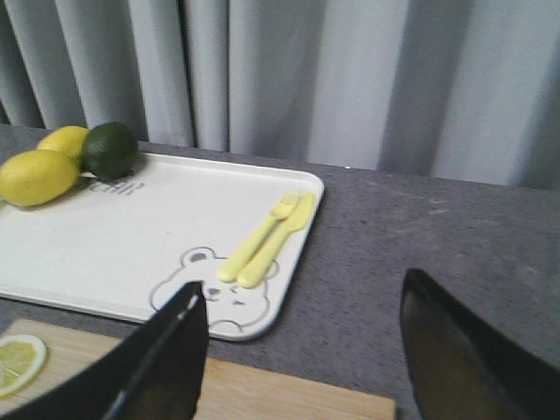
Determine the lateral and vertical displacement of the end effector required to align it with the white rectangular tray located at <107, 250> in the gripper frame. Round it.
21 cm left, 17 cm down
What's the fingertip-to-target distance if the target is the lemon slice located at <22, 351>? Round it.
35 cm
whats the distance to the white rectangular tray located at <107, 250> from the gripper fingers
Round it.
43 cm
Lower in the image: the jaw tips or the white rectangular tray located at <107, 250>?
the jaw tips
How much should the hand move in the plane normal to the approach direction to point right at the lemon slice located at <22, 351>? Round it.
22 cm left, 18 cm down
